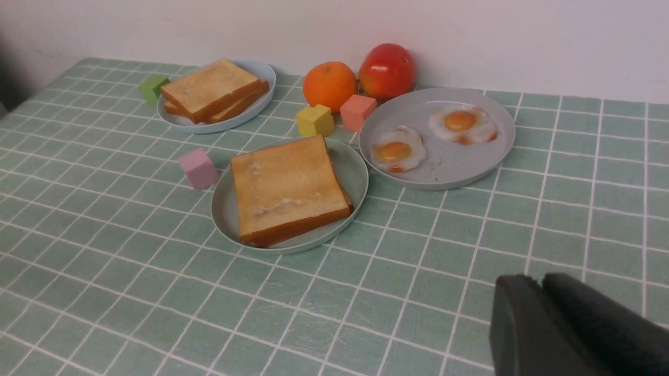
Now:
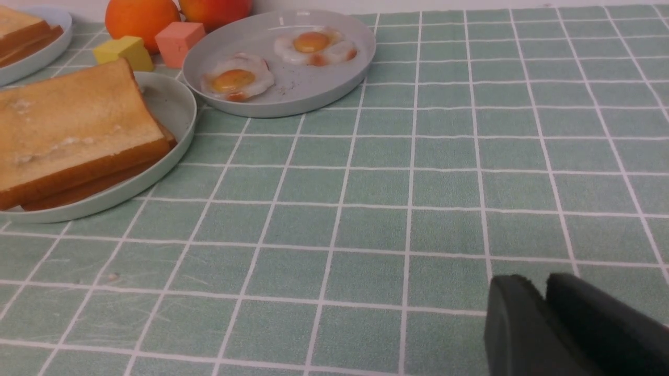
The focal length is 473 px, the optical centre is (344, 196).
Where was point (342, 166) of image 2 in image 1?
[473, 244]
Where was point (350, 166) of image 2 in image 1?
[479, 245]
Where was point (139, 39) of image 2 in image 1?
[328, 109]
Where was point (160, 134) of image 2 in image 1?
[345, 204]
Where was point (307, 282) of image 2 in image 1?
[438, 337]
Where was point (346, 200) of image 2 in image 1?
[472, 276]
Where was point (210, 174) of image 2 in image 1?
[374, 233]
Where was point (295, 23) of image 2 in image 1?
[447, 99]
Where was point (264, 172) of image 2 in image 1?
[413, 238]
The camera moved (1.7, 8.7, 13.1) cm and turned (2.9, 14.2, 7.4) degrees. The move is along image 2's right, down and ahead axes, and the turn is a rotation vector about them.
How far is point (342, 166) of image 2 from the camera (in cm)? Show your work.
In image 1: (473, 244)
Lens distortion: small
Without the rotation = (473, 244) rotated by (-2.9, -14.2, -7.4) degrees = (360, 257)
Disparity in y = 257 - 166 = 91 px
Pixels from centre = 257 - 196 = 61 px
Depth = (focal length * move down - pixels from centre * move ahead) / disparity = (473 * 8.7 - 61 * 13.1) / 91 = (4115.1 - 799.1) / 91 = 3316 / 91 = 36.4 cm
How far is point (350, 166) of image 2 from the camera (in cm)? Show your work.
In image 1: (479, 245)
Lens distortion: small
Without the rotation = (479, 245) rotated by (-2.9, -14.2, -7.4) degrees = (365, 257)
Disparity in y = 257 - 166 = 91 px
Pixels from centre = 257 - 196 = 61 px
Depth = (focal length * move down - pixels from centre * move ahead) / disparity = (473 * 8.7 - 61 * 13.1) / 91 = (4115.1 - 799.1) / 91 = 3316 / 91 = 36.4 cm
